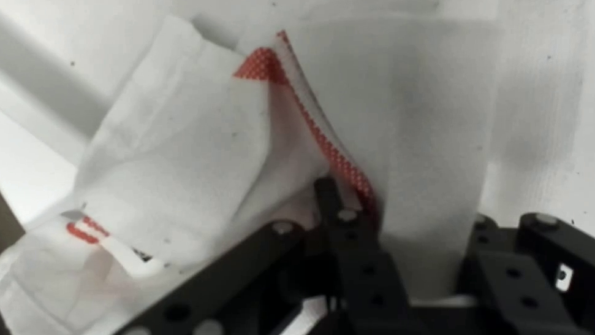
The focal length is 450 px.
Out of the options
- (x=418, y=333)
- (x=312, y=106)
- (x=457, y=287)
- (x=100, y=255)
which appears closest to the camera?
(x=418, y=333)

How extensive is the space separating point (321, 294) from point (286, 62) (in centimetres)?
7.6

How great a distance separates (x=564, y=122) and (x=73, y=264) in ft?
0.63

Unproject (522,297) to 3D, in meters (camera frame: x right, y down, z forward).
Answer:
(0.044, 0.026, 0.092)

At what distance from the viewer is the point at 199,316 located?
91 millimetres

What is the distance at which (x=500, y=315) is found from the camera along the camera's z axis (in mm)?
87

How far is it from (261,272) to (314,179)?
5.6cm

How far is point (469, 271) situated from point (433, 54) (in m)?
0.06

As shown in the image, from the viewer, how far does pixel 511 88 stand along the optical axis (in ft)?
0.50

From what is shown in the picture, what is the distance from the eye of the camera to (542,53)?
5.87 inches

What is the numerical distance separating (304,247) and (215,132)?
0.190 feet

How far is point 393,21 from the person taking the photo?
0.13 metres

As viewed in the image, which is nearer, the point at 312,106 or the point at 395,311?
the point at 395,311

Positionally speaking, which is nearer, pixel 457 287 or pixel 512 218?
pixel 457 287

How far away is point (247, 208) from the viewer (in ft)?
0.52

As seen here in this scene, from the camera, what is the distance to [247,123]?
15.6 centimetres

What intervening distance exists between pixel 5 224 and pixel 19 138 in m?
1.05

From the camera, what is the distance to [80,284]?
0.582 ft

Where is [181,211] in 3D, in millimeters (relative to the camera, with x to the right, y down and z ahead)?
(-41, 15, 156)

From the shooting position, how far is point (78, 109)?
17.2cm

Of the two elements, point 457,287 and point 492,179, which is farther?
point 492,179

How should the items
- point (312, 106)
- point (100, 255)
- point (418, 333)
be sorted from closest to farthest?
point (418, 333)
point (312, 106)
point (100, 255)

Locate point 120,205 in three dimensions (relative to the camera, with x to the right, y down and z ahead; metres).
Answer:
(-0.063, 0.013, 0.159)
